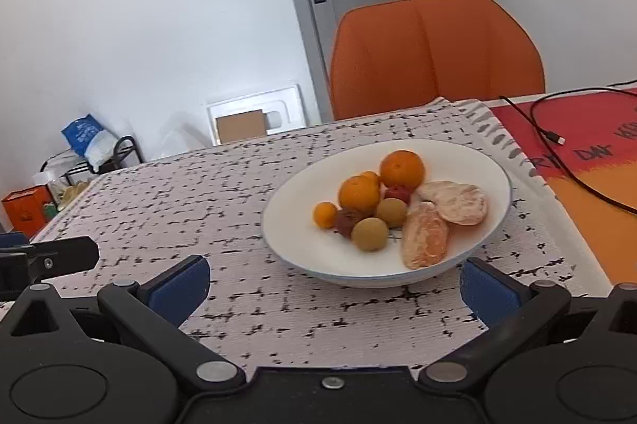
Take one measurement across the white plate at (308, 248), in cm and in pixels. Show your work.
Physical size ≈ 19.6 cm
Edges: (263, 232), (510, 196)
Apparent size = √((510 − 263)² + (232 − 196)²) = 250 px
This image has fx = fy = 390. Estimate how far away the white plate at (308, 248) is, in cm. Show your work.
Depth = focal length × physical size ÷ apparent size = 390 × 19.6 ÷ 250 = 30.6 cm
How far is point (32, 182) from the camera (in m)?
2.058
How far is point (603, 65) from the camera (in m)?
0.878
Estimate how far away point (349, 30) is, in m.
0.807
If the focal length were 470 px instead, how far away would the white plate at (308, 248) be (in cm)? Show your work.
Depth = focal length × physical size ÷ apparent size = 470 × 19.6 ÷ 250 = 36.8 cm
